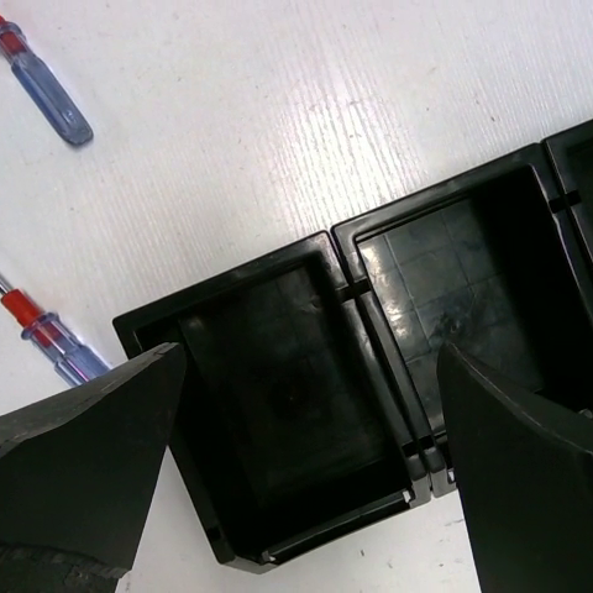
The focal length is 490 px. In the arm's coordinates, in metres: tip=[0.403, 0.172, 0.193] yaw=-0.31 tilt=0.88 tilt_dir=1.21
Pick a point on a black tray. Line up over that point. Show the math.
Black tray: pixel (295, 450)
Spot straight below the gripper: (303, 326)
Offset right in the image: about -0.004 m
Offset up in the image: about -0.084 m
Image right, in the arm's axes = (cos(yaw), sin(yaw)) = (cos(-0.31), sin(-0.31)) = (0.952, -0.305)
Image up, in the arm's axes = (-sin(yaw), cos(yaw)) = (0.305, 0.952)
Move = offset right * image right + offset up * image up = -0.004 * (0.952, -0.305) + (-0.084) * (0.305, 0.952) = (-0.029, -0.079) m
Goal = tip + move = (0.403, 0.172) + (-0.029, -0.079) = (0.374, 0.093) m
Length of the move = sqrt((-0.029)^2 + (-0.079)^2) = 0.084 m
Lined up already (within 0.02 m)? 0.084 >= 0.02, so no
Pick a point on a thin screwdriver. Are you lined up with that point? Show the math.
Thin screwdriver: pixel (53, 101)
Spot straight below the gripper: (303, 326)
Offset right in the image: about -0.160 m
Offset up in the image: about 0.141 m
Image right, in the arm's axes = (cos(yaw), sin(yaw)) = (cos(-0.31), sin(-0.31)) = (0.952, -0.305)
Image up, in the arm's axes = (-sin(yaw), cos(yaw)) = (0.305, 0.952)
Move = offset right * image right + offset up * image up = -0.160 * (0.952, -0.305) + 0.141 * (0.305, 0.952) = (-0.109, 0.183) m
Goal = tip + move = (0.403, 0.172) + (-0.109, 0.183) = (0.294, 0.355) m
Length of the move = sqrt((-0.109)^2 + 0.183^2) = 0.213 m
Lined up (within 0.02 m)? 0.213 >= 0.02, so no
